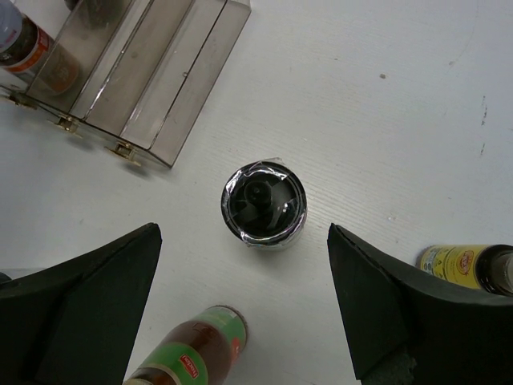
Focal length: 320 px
<question>Is the gripper lined up with the black-capped jar to within 1.4 centimetres?
Options: Yes | No</question>
<answer>No</answer>
<question>Which direction, left or right, aligns the end effector with the yellow-capped bottle @ (192, 353)?
Options: right | left</question>
<answer>left</answer>
<question>Does aligning the hand with the yellow-labelled bottle @ (469, 266) involve moving right?
Options: No | Yes</question>
<answer>Yes</answer>
<question>If we only count the gripper's forward direction, how far is the black-capped jar from the fingertips?
Options: 2.6 centimetres | 3.9 centimetres</question>
<answer>3.9 centimetres</answer>
<question>i need the depth for the yellow-capped bottle @ (192, 353)
Options: 10.7 centimetres | 19.0 centimetres</question>
<answer>19.0 centimetres</answer>
<question>Tell me whether the jaws would still fall short of the yellow-labelled bottle @ (469, 266) once pushed 3 centimetres along their axis.
Options: Yes | No</question>
<answer>No</answer>
